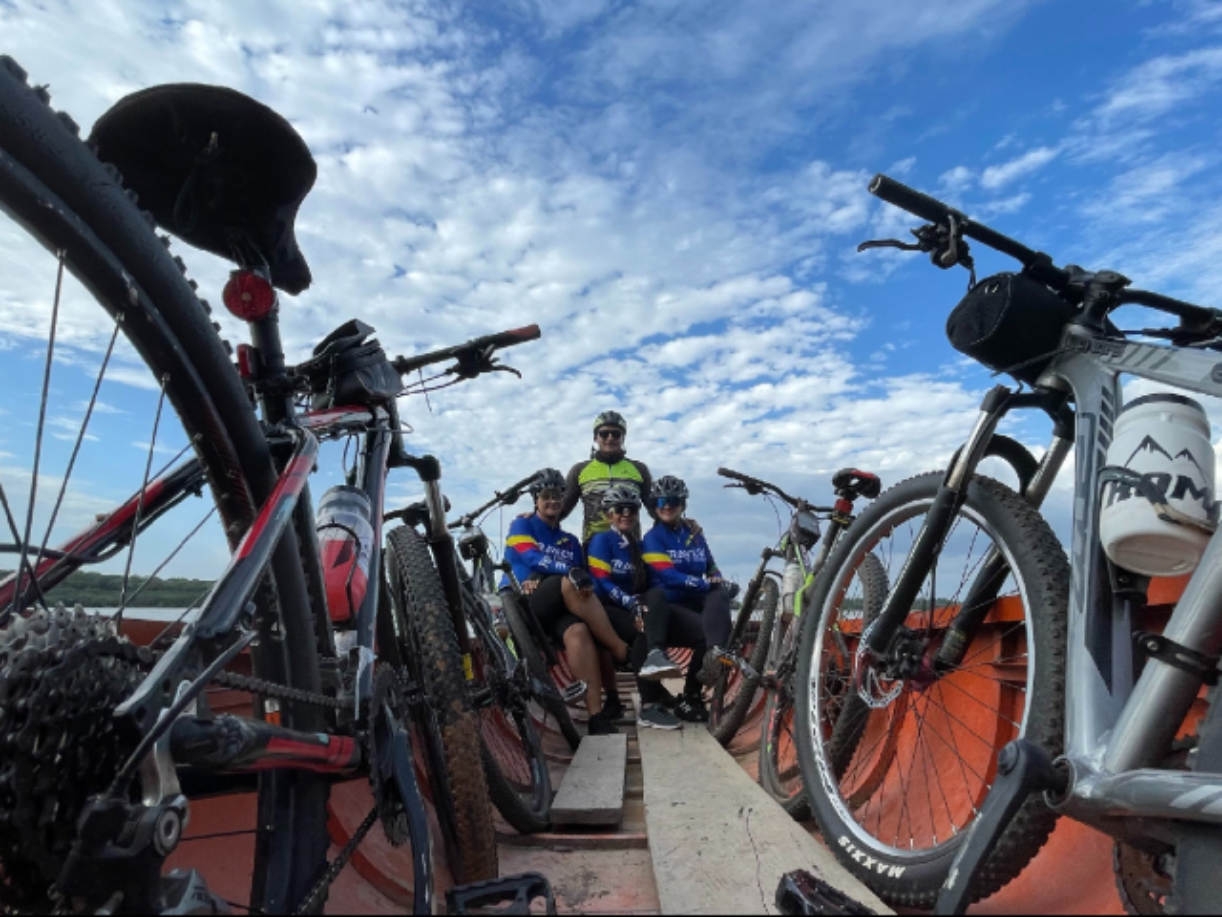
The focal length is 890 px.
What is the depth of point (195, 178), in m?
1.135
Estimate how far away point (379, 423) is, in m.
1.567
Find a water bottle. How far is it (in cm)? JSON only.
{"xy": [1175, 478], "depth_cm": 101.2}
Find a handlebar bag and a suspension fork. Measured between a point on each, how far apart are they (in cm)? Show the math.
Handlebar bag: at (1011, 325), depth ≈ 131.8 cm
Suspension fork: at (936, 524), depth ≈ 138.6 cm
Difference in the image plane ≈ 31.0 cm
Depth difference = 138.6 - 131.8 = 6.8 cm
Straight-line distance = √(difference in the image plane² + depth difference²) = √(31.0² + 6.8²) = 31.7 cm
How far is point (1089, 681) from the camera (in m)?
1.053
